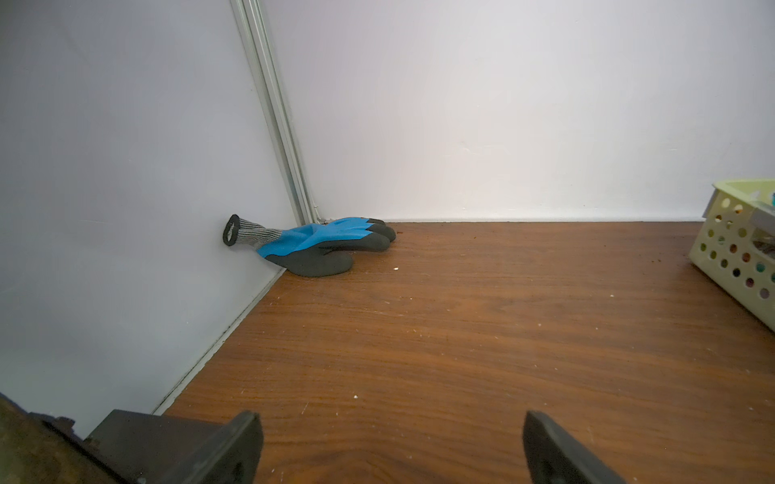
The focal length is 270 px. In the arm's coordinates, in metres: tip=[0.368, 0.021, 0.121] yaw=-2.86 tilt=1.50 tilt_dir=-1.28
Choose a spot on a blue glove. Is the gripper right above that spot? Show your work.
Blue glove: pixel (327, 247)
Going straight down, the gripper lands: below the picture
Gap right in the picture ≈ -0.096 m
Gap up in the picture ≈ 0.293 m
Picture right, in the arm's axes = (cos(yaw), sin(yaw)) = (cos(-2.86), sin(-2.86)) = (-0.961, -0.278)
Picture up, in the arm's axes = (-sin(yaw), cos(yaw)) = (0.278, -0.961)
Move = gap right * picture right + gap up * picture up = -0.096 * (-0.961, -0.278) + 0.293 * (0.278, -0.961) = (0.174, -0.255) m
Goal = tip + move = (0.368, 0.021) + (0.174, -0.255) = (0.542, -0.234) m
Distance to move = sqrt(0.174^2 + (-0.255)^2) = 0.309 m
Lined up (within 0.02 m)? 0.309 >= 0.02, so no
